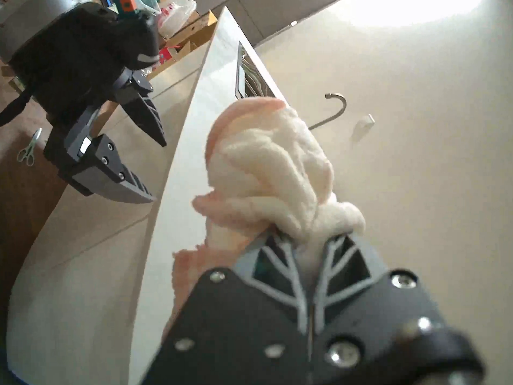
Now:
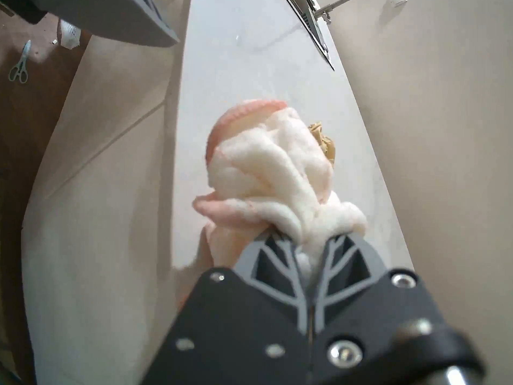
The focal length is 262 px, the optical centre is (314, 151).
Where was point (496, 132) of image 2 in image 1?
[458, 238]
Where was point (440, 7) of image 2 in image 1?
[402, 127]
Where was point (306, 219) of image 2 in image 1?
moved
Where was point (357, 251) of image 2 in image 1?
on the gripper
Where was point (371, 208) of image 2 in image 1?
hidden
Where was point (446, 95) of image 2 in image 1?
[410, 205]
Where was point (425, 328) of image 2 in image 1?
on the gripper
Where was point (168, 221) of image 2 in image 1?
[134, 300]
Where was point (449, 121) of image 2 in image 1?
[414, 229]
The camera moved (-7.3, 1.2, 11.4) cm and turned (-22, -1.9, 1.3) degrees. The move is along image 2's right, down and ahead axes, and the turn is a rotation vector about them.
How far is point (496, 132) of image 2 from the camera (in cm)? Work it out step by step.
Match in image 1: (458, 238)
Lens distortion: too large to triangulate
Estimated depth ≈ 94.8 cm
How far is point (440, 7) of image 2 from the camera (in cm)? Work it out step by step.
Match in image 1: (402, 127)
Lens distortion: too large to triangulate
Estimated depth ≈ 119.5 cm
